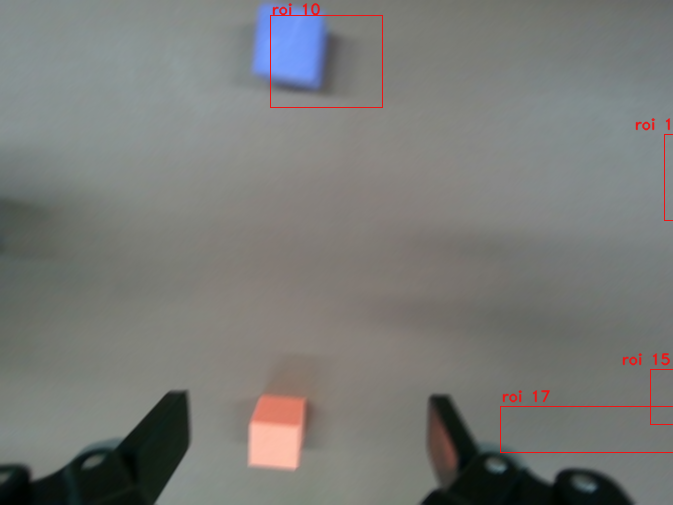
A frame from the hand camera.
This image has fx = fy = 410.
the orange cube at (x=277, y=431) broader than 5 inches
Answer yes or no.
No
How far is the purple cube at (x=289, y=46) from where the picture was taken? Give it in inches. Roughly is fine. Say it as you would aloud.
Fifteen inches
